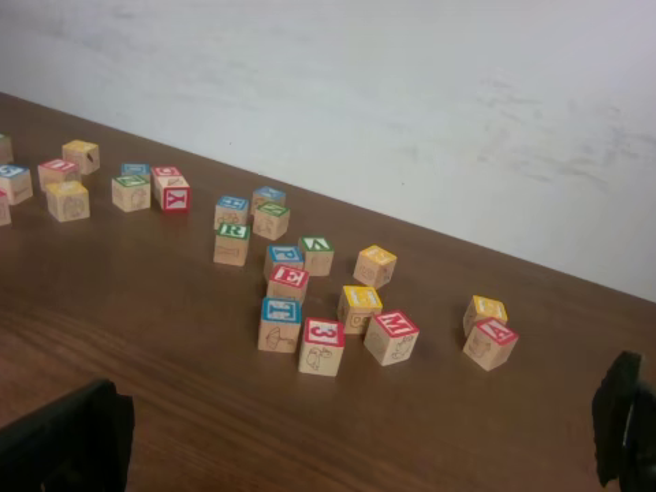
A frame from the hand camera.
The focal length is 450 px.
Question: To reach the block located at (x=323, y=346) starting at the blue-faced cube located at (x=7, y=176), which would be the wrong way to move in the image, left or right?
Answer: left

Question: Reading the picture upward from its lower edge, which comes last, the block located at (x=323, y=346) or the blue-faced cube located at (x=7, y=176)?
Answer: the blue-faced cube

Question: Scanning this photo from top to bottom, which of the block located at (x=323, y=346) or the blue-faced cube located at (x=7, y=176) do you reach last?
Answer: the block

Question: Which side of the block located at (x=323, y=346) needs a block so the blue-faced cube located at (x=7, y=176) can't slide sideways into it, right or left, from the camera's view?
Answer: left

